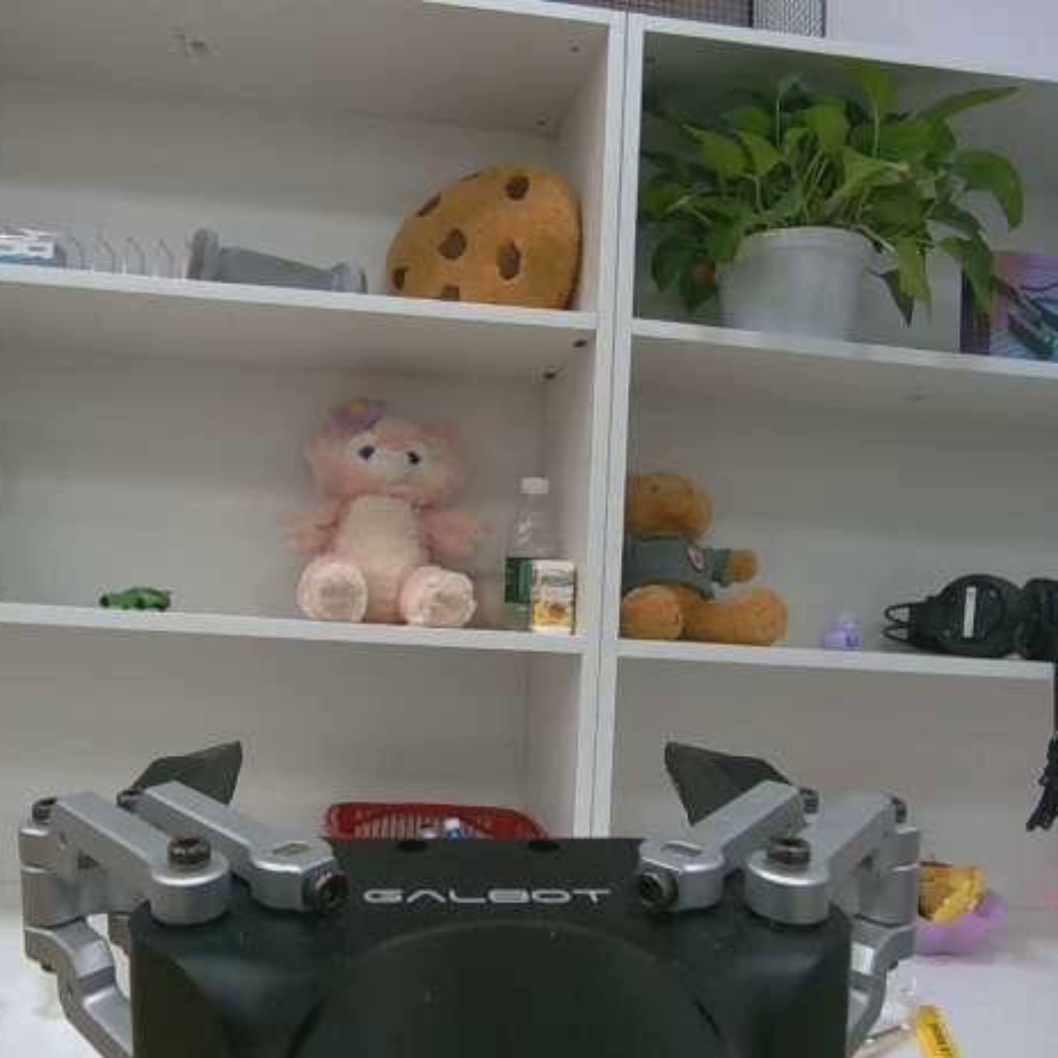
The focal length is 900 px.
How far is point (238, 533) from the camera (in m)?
1.145
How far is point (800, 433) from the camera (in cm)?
122.6
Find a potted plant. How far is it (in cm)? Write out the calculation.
Pixel: (800, 188)
Endpoints: (821, 91), (844, 337)
Size in pixels = √((844 - 821)² + (337 - 91)²) = 247 px
True size ≈ 27.8 cm
Depth = focal length · true size / size in pixels = 900 · 27.8 / 247 = 101.3 cm
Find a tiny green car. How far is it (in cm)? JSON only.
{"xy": [140, 595], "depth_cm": 97.0}
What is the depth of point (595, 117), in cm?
102.3
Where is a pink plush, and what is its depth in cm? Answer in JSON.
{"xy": [385, 542], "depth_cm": 102.1}
